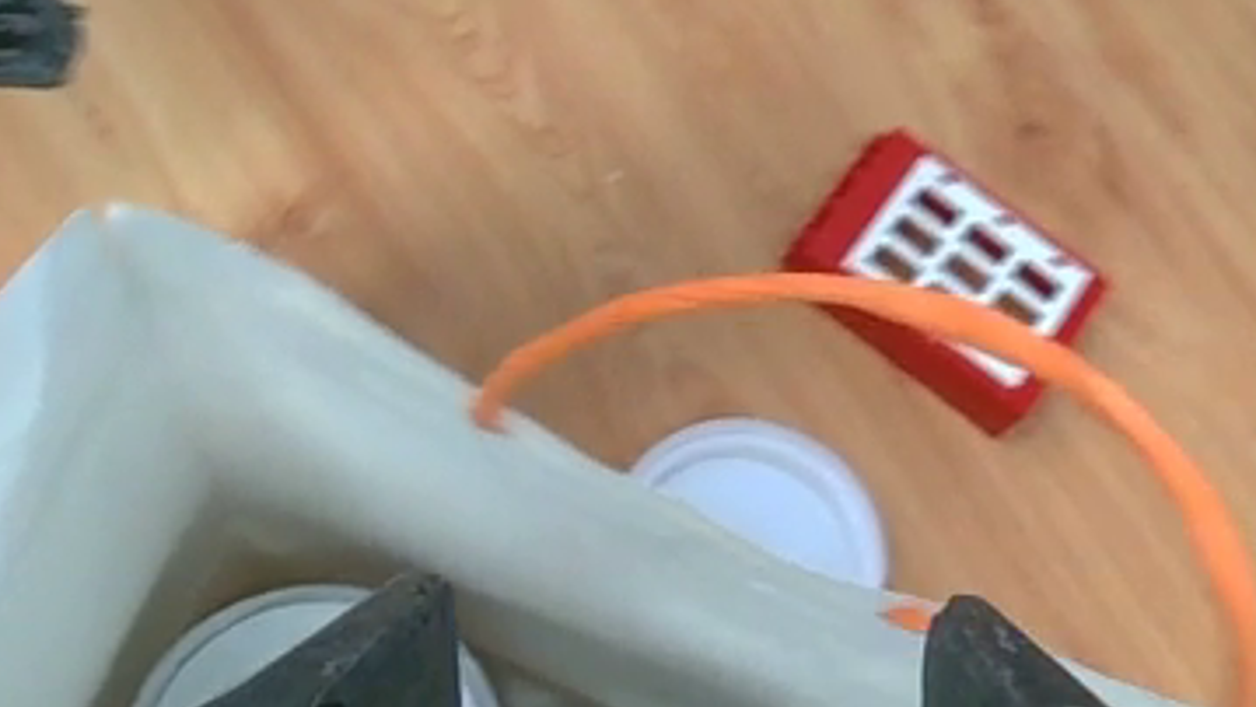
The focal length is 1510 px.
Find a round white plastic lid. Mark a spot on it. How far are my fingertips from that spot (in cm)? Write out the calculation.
Where the fingertips would meet: pixel (687, 608), depth ≈ 14.9 cm
Round white plastic lid: pixel (736, 467), depth ≈ 49.7 cm
Forward = object depth − fingertip depth = 49.7 − 14.9 = 34.8 cm
Right of the fingertips ≈ 0.2 cm
Down from the fingertips ≈ -0.4 cm
Distance = √(forward² + right² + down²) = √(34.8² + 0.2² + (-0.4)²) = 34.8 cm
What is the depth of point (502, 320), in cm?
51.9
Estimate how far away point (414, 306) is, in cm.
51.4
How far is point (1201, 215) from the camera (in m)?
0.594
